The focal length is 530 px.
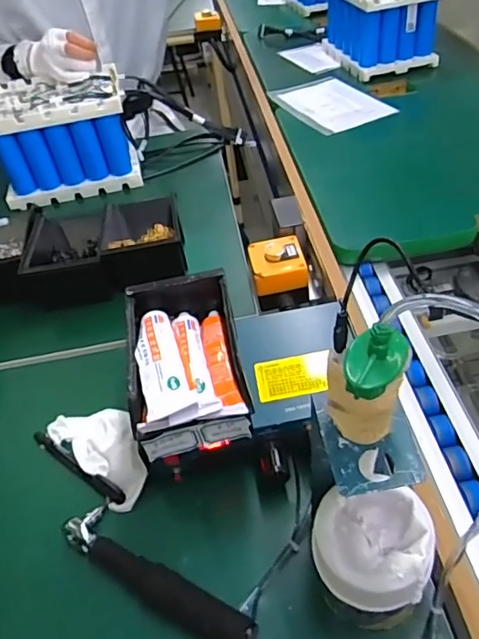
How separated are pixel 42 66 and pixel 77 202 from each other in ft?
0.800

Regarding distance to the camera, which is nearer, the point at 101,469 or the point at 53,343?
the point at 101,469

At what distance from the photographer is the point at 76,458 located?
56.5 cm

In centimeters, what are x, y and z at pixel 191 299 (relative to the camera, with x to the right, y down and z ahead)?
(-5.0, -2.2, 56.5)

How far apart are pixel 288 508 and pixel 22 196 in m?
0.728

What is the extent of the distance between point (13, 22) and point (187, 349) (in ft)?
2.664

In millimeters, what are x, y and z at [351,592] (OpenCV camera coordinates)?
(78, 188, 365)

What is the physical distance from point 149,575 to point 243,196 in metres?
1.582

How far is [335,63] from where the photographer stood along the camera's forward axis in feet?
3.727

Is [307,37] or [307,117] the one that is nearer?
[307,117]

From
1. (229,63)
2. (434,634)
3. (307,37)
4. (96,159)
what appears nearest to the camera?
(434,634)

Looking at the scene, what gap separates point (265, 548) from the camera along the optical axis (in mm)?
484

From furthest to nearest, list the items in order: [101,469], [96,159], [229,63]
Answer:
[229,63], [96,159], [101,469]

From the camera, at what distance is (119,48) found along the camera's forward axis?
1.061 metres

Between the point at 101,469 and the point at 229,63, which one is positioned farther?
the point at 229,63

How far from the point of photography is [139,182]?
955 mm

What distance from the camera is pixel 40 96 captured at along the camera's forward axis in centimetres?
91.4

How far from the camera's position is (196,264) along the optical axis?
99.4cm

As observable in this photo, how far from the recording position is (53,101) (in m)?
0.893

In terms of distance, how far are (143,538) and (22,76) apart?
855 mm

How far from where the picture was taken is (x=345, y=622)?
0.424 m

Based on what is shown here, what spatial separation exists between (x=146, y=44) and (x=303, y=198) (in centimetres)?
56.1

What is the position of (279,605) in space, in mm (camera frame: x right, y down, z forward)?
(34, 237, 444)
